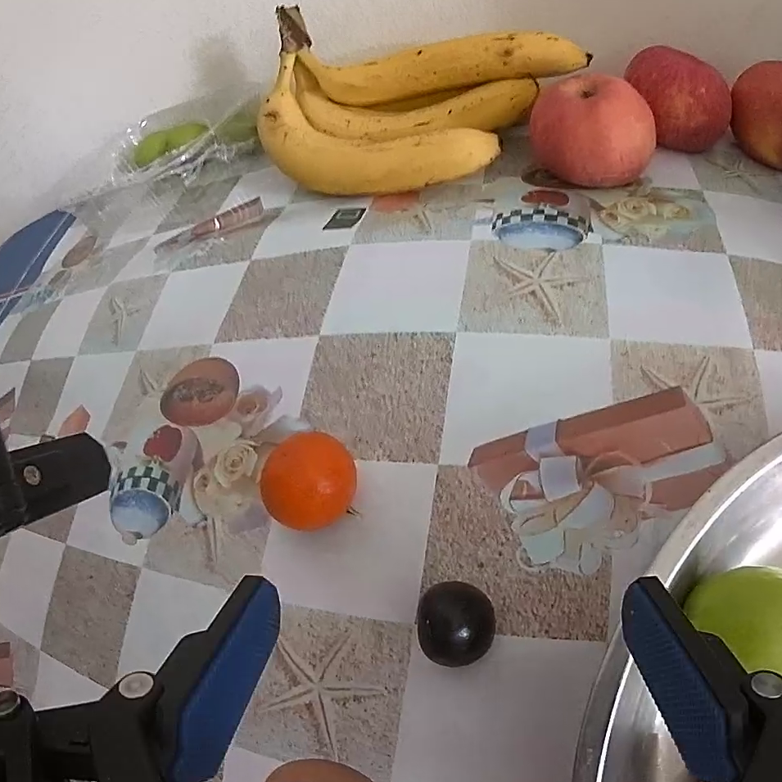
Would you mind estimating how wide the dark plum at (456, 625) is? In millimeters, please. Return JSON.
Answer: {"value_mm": 24}
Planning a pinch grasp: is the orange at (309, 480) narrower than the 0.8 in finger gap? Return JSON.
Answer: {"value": false}
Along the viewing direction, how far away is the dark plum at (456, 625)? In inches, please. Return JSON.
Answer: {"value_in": 6}
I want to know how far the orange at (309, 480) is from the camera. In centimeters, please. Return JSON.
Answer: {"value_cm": 17}
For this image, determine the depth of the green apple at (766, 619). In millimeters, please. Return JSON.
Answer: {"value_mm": 114}
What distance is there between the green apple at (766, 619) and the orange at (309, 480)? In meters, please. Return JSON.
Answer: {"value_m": 0.15}
